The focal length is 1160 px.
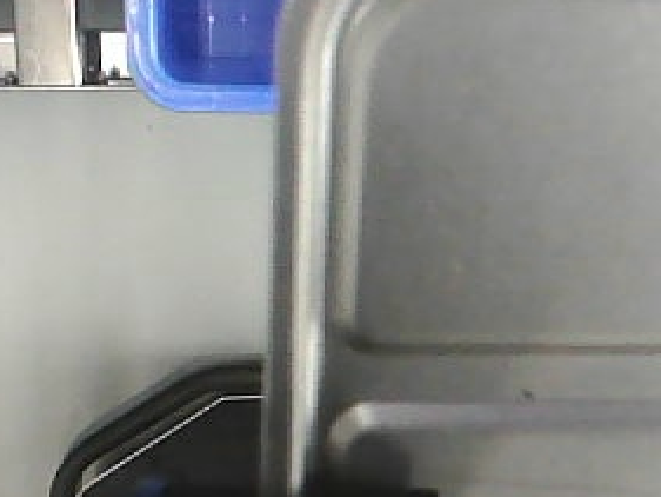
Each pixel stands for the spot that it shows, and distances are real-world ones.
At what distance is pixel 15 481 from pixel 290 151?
3.090ft

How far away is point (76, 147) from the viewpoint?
945 mm

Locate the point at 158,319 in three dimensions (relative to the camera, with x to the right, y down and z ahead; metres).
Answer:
(-0.150, 0.062, 0.998)

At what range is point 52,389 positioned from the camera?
98.3 centimetres

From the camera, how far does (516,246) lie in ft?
0.413

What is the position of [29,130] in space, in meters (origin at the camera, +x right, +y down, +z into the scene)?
(-0.245, -0.096, 0.935)

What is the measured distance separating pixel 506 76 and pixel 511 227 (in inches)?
0.63

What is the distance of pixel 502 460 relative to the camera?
0.134m

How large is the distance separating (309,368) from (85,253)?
86.4cm

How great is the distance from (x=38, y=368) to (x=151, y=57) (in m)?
0.391

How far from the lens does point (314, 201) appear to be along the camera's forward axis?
0.119 meters

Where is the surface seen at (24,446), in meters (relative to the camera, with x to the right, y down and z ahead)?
(-0.267, 0.173, 0.987)

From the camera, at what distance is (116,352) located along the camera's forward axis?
0.995m

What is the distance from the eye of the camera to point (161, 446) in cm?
90.6

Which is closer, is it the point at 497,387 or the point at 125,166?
the point at 497,387

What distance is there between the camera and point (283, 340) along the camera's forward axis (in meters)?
0.120

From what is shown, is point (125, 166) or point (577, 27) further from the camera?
point (125, 166)

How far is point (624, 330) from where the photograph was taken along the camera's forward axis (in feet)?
0.433
